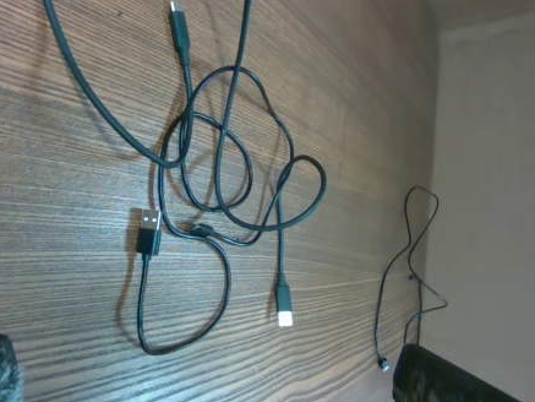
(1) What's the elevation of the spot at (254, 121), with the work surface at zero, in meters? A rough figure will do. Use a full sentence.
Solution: Relative to the work surface, the height of the spot at (254, 121) is 0.00m.
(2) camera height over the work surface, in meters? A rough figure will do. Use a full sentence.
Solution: The camera is 0.20m above the work surface.
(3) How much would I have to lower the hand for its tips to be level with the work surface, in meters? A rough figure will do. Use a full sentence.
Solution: The tool tip's height over the work surface is 0.14m.
